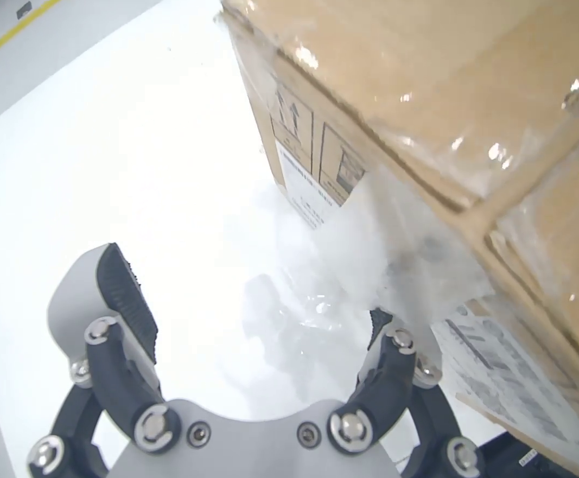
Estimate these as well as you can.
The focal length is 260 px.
**Question:** Would you say the box at 407,71 is behind the point at 116,17, depth-wise, from the camera's view? True or false?
**Answer:** False.

**Question:** Would you say the point at 118,8 is behind the point at 292,280, depth-wise, from the camera's view? True or false?
**Answer:** True.

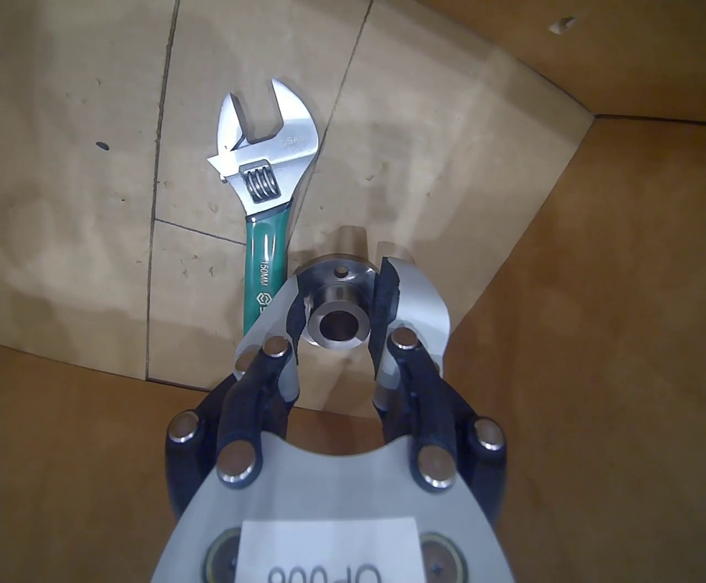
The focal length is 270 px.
**Question:** Would you say the point at 107,197 is behind the point at 361,432, depth-wise, from the camera's view? True or false?
**Answer:** False.

**Question:** Would you say the hollow steel cylinder at 332,305 is behind the point at 404,345, depth-wise, from the camera's view? True or false?
**Answer:** True.

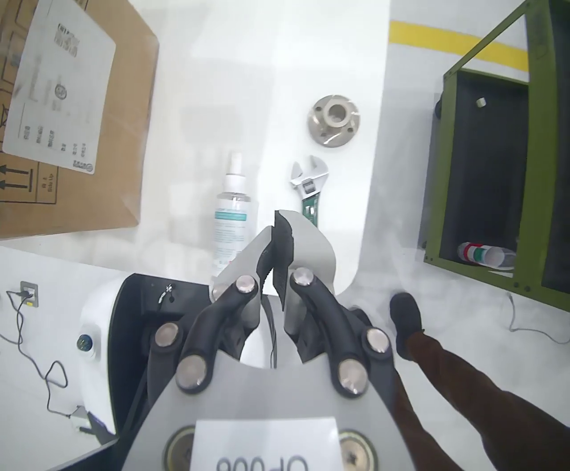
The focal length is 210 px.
**Question:** Would you say the point at 50,262 is behind the point at 327,266, depth-wise, from the camera's view? True or false?
**Answer:** True.

**Question:** Would you say the point at 50,313 is behind the point at 465,33, depth-wise, from the camera's view? True or false?
**Answer:** True.

